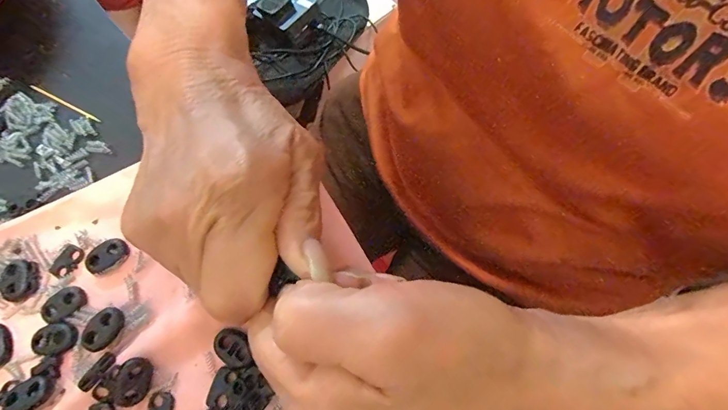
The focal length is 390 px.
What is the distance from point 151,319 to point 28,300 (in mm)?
71

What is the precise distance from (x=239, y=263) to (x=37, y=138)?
19.6cm

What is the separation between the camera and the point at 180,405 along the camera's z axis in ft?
0.597

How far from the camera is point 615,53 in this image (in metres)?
0.168

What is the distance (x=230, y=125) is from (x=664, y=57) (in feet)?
0.576

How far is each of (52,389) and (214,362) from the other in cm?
8.0

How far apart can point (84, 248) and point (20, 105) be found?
0.109 meters

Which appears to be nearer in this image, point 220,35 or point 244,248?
point 244,248

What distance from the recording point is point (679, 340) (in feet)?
0.472

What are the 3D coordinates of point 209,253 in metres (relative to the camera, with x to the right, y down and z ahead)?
(-0.053, 0.017, 0.132)

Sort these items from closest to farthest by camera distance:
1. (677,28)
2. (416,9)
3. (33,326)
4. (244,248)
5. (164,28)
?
1. (244,248)
2. (677,28)
3. (164,28)
4. (33,326)
5. (416,9)

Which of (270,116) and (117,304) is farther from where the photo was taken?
(117,304)

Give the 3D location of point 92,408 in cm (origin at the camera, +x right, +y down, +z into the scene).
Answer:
(-12.6, 9.4, 17.9)

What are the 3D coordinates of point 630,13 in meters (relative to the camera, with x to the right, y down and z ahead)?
(0.111, -0.080, 0.161)

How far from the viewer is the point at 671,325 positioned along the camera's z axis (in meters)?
0.151

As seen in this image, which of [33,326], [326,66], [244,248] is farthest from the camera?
[326,66]

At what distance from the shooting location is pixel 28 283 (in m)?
0.204

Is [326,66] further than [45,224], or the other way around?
[326,66]

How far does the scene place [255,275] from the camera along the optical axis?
13.2 cm

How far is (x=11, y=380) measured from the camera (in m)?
0.192

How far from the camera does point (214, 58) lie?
17.0cm

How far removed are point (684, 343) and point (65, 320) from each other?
0.274m

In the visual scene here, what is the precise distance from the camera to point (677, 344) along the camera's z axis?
0.142 meters
